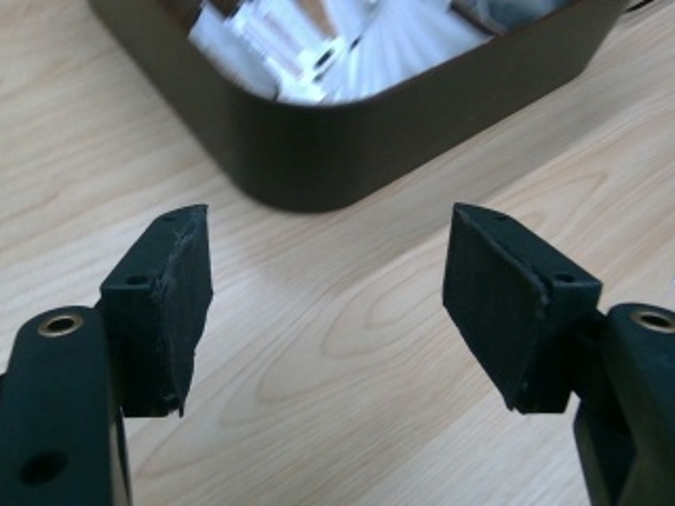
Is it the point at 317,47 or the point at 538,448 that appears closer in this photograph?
the point at 538,448

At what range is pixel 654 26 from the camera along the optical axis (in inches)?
12.81

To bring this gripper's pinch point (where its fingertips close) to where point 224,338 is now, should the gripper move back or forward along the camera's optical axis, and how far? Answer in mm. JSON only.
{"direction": "forward", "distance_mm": 69}

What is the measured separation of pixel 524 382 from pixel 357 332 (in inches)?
4.11

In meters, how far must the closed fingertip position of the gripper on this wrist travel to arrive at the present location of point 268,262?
0.093

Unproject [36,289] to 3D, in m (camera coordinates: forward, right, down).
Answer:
(0.177, -0.123, 0.015)

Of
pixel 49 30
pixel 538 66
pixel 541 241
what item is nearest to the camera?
pixel 541 241

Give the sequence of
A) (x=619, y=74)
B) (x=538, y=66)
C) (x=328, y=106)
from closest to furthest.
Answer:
(x=328, y=106) < (x=538, y=66) < (x=619, y=74)

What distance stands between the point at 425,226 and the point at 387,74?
0.227ft

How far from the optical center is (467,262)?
10.2 cm

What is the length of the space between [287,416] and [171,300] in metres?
0.099

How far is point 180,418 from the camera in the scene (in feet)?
0.521

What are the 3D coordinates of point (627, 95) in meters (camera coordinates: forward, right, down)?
(0.282, 0.169, -0.092)

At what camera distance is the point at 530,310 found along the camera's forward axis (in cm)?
8.1

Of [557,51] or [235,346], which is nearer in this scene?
[235,346]

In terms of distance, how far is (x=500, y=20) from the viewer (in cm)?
21.6

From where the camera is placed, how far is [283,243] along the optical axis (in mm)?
202

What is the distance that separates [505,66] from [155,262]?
7.38 inches

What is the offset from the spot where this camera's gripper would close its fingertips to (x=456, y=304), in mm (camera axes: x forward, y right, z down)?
(1, 32, 17)

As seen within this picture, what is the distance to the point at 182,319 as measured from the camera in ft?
0.277

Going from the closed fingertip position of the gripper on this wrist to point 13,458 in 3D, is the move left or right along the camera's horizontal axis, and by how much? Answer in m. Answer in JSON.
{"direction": "left", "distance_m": 0.031}

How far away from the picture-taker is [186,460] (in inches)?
5.99

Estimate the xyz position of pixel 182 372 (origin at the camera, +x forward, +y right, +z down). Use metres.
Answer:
(0.084, -0.029, 0.022)

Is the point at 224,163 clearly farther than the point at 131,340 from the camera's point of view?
Yes

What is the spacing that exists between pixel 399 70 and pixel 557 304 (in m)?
0.150

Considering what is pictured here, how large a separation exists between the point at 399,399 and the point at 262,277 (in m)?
0.073

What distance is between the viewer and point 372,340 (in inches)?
7.20
